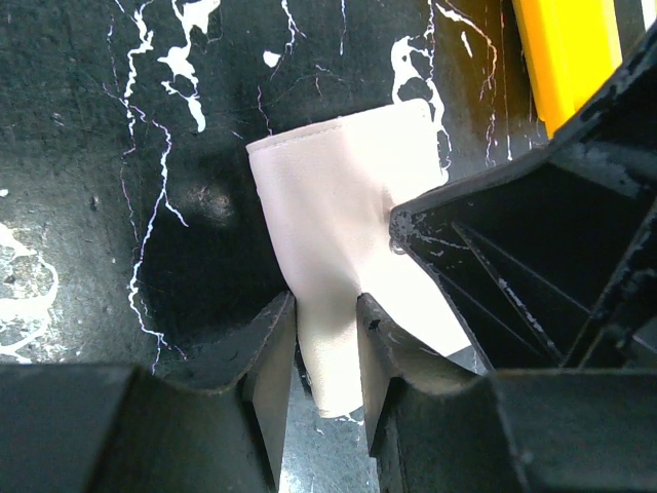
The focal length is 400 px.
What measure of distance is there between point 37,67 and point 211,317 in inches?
3.57

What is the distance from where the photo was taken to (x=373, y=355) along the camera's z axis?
3.45 inches

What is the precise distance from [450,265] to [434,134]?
0.245ft

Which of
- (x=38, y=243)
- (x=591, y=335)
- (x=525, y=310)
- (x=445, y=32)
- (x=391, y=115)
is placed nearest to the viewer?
(x=591, y=335)

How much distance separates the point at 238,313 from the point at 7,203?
7.6 cm

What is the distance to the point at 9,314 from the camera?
116 millimetres

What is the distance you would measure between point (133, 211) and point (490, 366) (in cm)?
11.5

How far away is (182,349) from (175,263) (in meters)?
0.03

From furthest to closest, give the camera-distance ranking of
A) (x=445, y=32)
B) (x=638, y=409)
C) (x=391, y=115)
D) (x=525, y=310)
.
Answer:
1. (x=445, y=32)
2. (x=391, y=115)
3. (x=525, y=310)
4. (x=638, y=409)

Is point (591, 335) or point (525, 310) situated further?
point (525, 310)

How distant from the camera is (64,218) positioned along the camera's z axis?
0.389 feet

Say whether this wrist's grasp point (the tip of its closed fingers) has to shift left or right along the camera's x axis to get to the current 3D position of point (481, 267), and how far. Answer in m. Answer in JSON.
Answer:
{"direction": "right", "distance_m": 0.043}

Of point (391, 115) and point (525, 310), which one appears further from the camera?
point (391, 115)

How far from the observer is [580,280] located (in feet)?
0.26

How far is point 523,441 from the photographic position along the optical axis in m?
0.03

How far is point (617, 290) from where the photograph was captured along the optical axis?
0.06 m

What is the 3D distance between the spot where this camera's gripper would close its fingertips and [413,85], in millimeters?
96

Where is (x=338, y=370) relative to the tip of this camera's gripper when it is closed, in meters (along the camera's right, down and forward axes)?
(0.005, 0.026, 0.003)

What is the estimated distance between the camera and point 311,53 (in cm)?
14.5

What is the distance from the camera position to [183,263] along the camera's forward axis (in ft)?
0.44

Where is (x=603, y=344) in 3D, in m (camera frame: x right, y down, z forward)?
(0.044, 0.015, 0.064)

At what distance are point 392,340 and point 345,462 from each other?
0.344 ft

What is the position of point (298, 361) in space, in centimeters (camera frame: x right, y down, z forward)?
(-1.2, 4.3, 15.7)

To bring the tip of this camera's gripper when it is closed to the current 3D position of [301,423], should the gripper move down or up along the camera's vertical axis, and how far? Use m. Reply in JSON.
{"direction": "down", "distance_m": 0.051}

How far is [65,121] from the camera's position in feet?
0.38

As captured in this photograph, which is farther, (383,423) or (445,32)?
(445,32)

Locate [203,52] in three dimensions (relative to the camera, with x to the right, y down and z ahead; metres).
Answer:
(-0.041, -0.064, 0.130)
